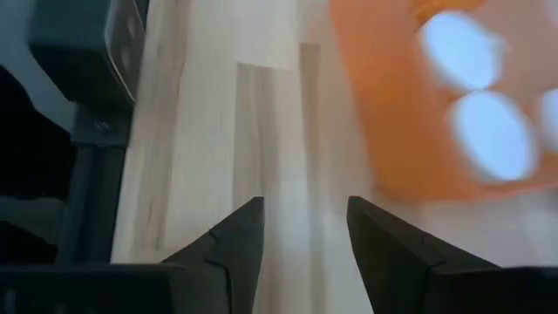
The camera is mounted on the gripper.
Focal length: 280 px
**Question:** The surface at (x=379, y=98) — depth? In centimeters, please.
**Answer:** about 16.3 centimeters

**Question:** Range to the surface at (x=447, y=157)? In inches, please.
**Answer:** about 4.9 inches

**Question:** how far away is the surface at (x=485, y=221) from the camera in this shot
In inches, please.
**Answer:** about 7.8 inches

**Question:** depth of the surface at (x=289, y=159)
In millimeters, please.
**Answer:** about 164 millimeters

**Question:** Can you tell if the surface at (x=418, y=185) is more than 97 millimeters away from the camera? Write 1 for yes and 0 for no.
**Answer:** 1

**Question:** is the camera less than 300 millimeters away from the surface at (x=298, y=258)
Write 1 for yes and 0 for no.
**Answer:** 1

